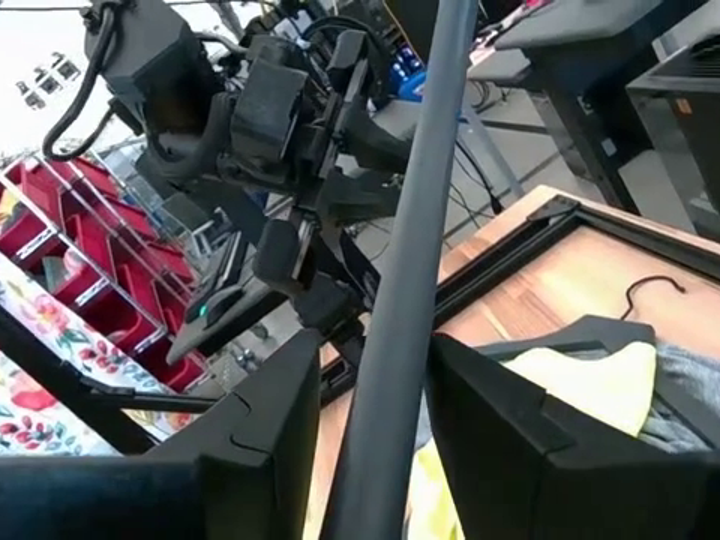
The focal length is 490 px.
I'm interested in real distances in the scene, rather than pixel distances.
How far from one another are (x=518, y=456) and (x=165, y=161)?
0.30m

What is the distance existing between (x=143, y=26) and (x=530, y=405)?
296 millimetres

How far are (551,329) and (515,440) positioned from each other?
1.780ft

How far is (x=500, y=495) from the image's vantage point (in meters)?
0.07

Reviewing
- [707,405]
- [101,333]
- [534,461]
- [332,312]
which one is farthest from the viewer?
[101,333]

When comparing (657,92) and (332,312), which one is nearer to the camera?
(332,312)

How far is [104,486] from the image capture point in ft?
0.11

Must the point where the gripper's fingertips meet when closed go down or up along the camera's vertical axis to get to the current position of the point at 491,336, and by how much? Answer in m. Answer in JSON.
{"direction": "down", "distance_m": 0.066}

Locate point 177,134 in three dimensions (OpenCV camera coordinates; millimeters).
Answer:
(-116, -87, 303)

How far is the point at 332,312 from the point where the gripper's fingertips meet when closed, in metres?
0.57

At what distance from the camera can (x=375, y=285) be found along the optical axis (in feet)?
2.86

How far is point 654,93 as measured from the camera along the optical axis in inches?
45.69

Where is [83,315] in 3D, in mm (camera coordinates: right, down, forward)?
(-1297, 214, 2193)

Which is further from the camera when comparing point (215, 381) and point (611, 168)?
point (215, 381)

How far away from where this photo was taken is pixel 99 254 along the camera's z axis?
2.26 m

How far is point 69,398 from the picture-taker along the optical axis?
0.66 metres

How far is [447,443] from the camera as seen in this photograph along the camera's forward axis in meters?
0.09

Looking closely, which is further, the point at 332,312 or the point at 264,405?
the point at 332,312

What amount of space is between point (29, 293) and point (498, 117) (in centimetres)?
310.4

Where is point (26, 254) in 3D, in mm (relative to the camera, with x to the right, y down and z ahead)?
(-1485, -70, 2062)

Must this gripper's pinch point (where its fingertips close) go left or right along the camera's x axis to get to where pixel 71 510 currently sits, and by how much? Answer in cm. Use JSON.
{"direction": "left", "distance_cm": 2.5}

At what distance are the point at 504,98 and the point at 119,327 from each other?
3093 millimetres

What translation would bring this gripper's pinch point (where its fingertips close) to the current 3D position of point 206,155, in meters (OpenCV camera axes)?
(-0.103, -0.092, 0.196)

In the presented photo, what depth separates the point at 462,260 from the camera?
2.671 ft

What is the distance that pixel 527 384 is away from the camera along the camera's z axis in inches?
3.10

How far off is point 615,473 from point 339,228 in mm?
293

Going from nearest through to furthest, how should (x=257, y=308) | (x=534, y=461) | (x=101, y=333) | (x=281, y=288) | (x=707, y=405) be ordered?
(x=534, y=461)
(x=281, y=288)
(x=707, y=405)
(x=257, y=308)
(x=101, y=333)
